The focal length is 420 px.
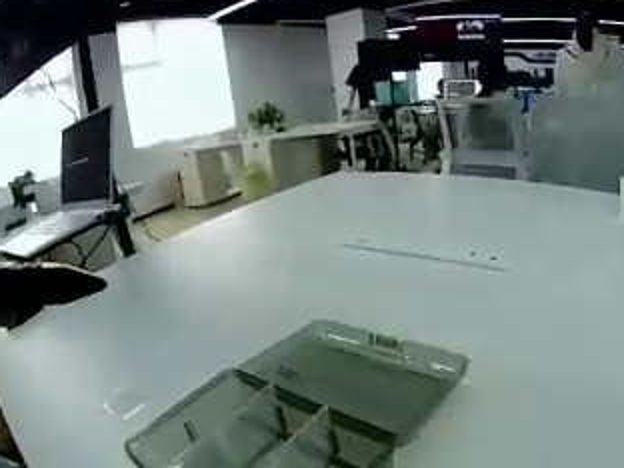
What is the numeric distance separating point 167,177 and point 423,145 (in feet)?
10.28

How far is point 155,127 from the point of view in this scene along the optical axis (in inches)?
193.08

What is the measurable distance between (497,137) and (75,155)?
1963 millimetres

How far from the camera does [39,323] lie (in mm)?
642

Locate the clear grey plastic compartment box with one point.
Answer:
(273,445)

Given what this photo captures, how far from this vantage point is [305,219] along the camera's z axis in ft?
3.08

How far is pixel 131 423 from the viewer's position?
35.2cm

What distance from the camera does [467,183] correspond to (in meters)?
1.08

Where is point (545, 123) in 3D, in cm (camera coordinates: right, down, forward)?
(69.1, -37.0, 112.3)

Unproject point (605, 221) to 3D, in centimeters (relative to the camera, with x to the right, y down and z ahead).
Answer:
(57.8, -5.3, 70.0)

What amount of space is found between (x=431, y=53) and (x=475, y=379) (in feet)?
9.72

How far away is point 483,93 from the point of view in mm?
2234

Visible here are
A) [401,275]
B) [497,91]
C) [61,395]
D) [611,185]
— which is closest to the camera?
[61,395]

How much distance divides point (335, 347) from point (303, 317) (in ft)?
0.38

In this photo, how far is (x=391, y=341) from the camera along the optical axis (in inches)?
14.68

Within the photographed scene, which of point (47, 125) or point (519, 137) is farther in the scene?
point (47, 125)

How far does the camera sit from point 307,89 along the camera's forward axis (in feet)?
20.72

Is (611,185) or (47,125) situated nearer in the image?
(611,185)
